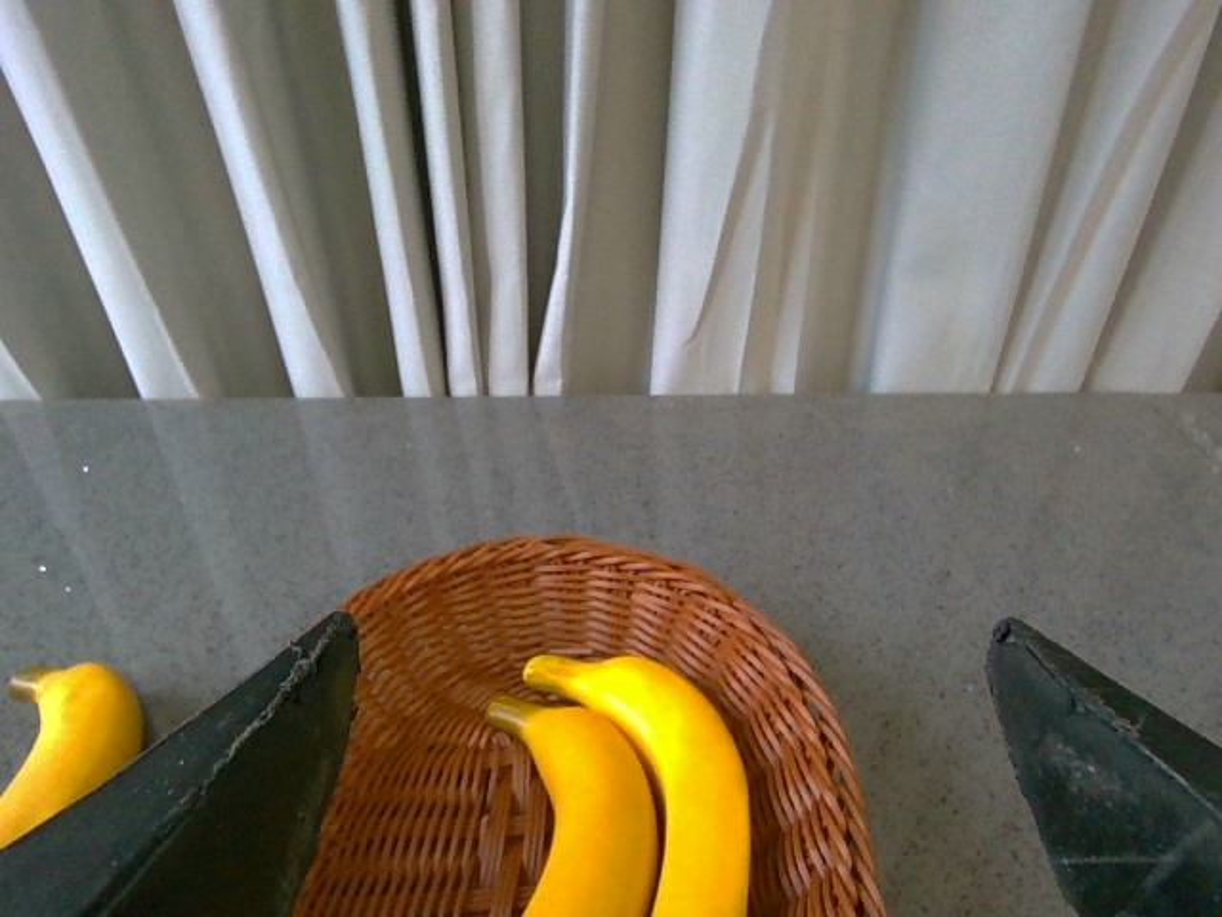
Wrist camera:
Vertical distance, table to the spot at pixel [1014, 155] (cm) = 19.8
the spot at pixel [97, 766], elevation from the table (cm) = 3.0
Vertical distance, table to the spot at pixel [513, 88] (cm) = 24.0
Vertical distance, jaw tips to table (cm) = 23.5
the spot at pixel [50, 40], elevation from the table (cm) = 27.3
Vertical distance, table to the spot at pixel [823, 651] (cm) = 0.0
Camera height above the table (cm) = 30.9
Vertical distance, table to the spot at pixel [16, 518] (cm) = 0.0
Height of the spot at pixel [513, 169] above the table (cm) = 18.7
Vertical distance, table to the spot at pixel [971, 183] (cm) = 17.7
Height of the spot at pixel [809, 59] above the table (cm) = 25.7
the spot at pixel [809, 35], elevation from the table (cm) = 27.1
